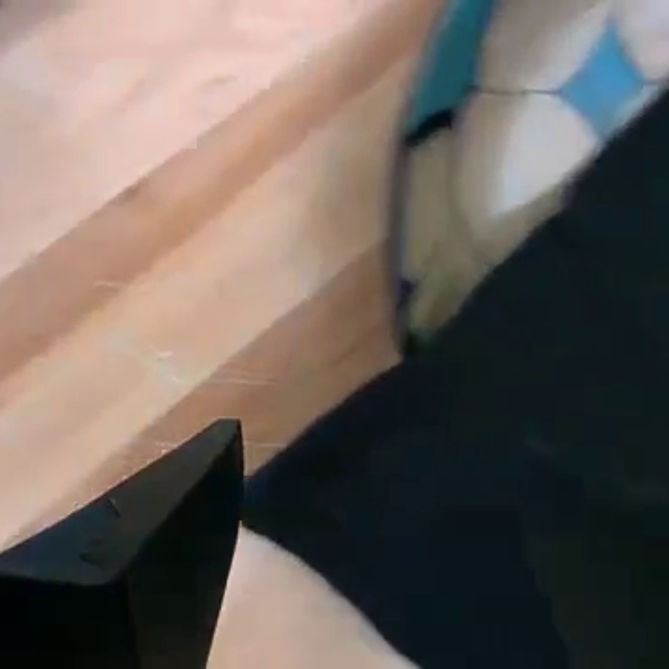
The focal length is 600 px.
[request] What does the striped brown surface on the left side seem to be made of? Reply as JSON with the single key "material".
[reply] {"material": "wood"}
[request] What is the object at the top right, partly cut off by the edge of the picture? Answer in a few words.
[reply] A patterned plate or dish
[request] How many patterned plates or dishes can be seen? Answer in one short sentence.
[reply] There is one.
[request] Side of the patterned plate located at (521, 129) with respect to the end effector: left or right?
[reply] Hmm, right.
